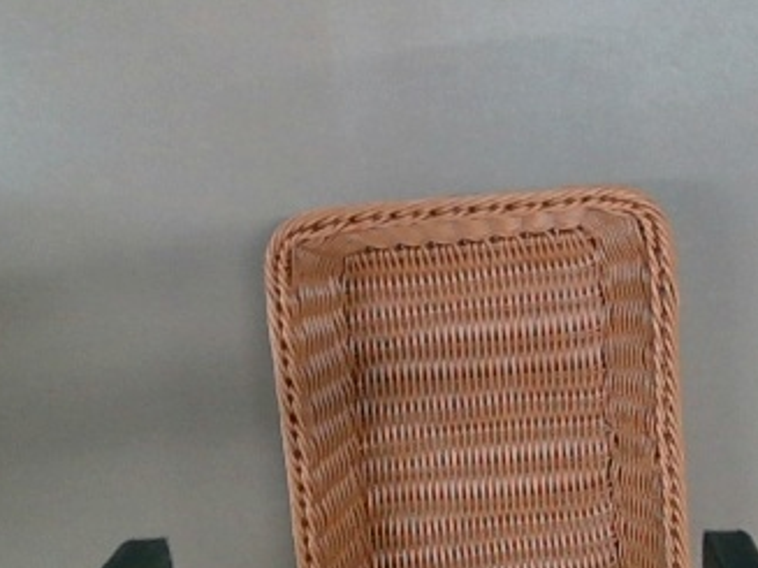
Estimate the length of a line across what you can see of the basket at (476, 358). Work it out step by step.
Real size ~ 24.0 cm
Edges: (289, 474), (680, 446)
Apparent size = sqrt((680 - 289)**2 + (474 - 446)**2) = 392 px
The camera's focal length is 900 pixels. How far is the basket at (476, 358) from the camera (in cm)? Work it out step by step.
Distance from the camera = focal length * real size / apparent size = 900 * 24.0 / 392 = 55.1 cm
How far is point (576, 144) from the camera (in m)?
0.59
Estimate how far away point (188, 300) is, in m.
0.60
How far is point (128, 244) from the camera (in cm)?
59.5
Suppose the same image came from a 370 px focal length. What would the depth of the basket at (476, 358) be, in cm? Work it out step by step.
Distance from the camera = focal length * real size / apparent size = 370 * 24.0 / 392 = 22.7 cm
